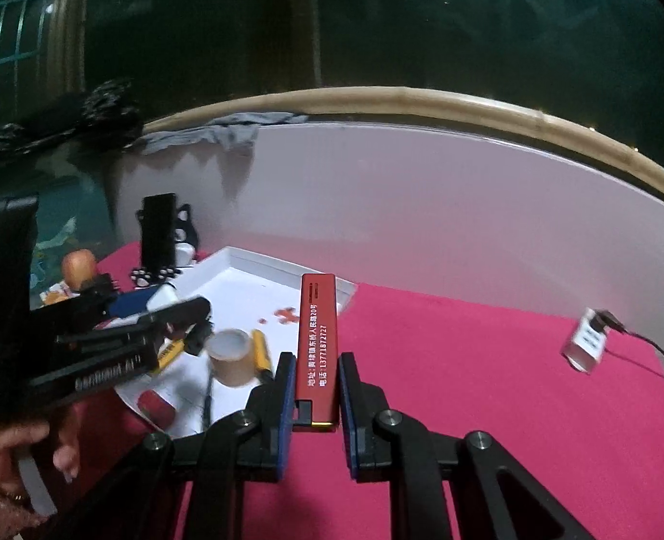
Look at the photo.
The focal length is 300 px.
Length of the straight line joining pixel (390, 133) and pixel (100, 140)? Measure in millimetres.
580 mm
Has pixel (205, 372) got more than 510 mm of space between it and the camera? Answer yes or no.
no
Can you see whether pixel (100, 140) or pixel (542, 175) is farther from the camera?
pixel (100, 140)
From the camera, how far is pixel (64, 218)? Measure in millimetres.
423 mm
